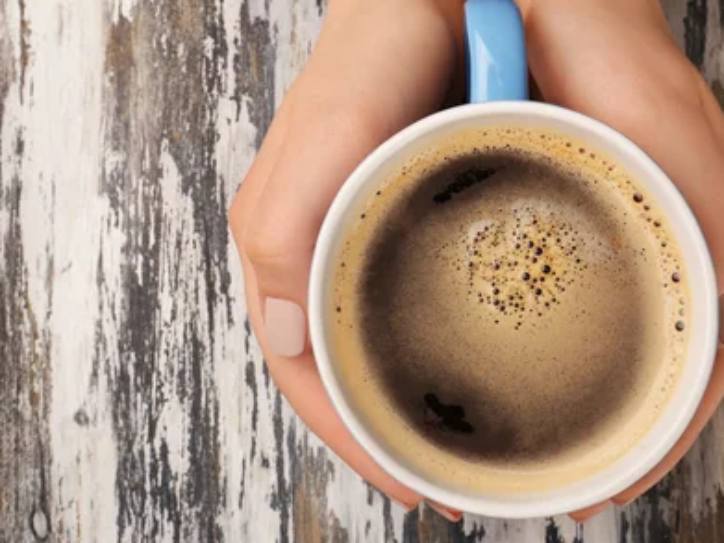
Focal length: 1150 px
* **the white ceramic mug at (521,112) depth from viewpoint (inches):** 11.6
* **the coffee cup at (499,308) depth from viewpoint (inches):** 12.4
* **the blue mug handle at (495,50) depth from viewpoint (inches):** 11.9
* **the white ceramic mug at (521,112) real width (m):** 0.104
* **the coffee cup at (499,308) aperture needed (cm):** 11.1
